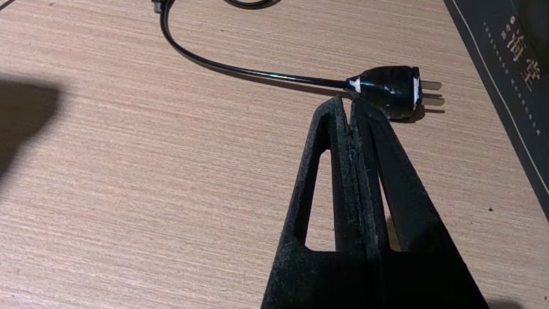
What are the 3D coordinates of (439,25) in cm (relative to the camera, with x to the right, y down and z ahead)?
(11.3, -8.8, 29.7)

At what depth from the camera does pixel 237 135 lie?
0.25 meters

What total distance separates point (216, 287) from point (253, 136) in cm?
8.2

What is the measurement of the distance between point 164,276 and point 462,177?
158mm

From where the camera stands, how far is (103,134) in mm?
250

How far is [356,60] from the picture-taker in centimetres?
28.1

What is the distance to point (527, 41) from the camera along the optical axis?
223 mm

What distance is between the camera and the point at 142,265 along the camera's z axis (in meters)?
0.21

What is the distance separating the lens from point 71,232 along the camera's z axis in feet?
0.72

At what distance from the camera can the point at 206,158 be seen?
0.24m

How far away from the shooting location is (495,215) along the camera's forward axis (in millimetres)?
225

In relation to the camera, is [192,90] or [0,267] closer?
[0,267]

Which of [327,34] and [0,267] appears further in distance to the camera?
[327,34]

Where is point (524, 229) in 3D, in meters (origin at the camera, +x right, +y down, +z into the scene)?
(0.127, 0.038, 0.220)

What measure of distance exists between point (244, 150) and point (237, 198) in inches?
1.11

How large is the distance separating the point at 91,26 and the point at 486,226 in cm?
26.4
